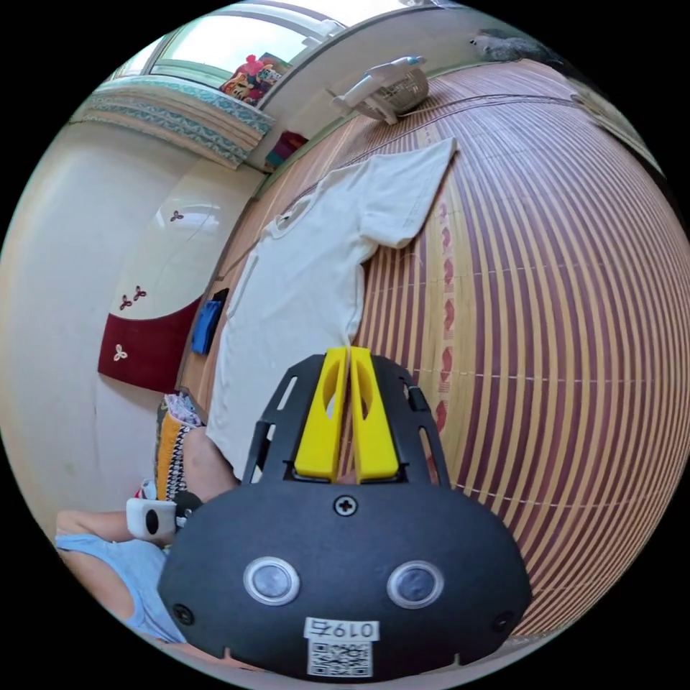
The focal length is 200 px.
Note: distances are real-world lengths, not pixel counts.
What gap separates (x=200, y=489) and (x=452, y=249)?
0.886 metres

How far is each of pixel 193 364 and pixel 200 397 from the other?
33.9 centimetres

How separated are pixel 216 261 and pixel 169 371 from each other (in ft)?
2.624

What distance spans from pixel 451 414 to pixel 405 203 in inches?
9.52

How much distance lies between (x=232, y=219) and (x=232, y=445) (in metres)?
1.562

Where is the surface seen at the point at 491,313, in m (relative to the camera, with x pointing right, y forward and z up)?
(0.109, 0.128, 0.027)

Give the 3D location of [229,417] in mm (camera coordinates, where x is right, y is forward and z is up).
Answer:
(-299, 445, -173)

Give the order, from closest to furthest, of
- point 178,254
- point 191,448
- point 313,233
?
point 313,233 < point 191,448 < point 178,254

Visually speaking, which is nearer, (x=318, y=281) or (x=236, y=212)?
(x=318, y=281)

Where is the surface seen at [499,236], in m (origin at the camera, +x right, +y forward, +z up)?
(0.132, 0.127, 0.097)

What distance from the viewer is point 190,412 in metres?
0.757

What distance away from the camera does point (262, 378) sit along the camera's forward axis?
35.2 centimetres

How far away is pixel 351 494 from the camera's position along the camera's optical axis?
0.152 feet

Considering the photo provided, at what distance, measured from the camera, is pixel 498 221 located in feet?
0.421

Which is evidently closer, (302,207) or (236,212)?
(302,207)

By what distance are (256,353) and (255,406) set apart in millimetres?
107

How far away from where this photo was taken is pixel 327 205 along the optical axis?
0.350 meters

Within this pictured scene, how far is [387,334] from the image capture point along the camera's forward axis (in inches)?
7.70

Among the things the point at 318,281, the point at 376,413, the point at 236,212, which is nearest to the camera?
the point at 376,413

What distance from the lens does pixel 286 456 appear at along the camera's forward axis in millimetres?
61

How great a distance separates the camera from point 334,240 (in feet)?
0.953

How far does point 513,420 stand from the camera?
0.332 feet

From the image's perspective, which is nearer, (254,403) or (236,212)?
(254,403)
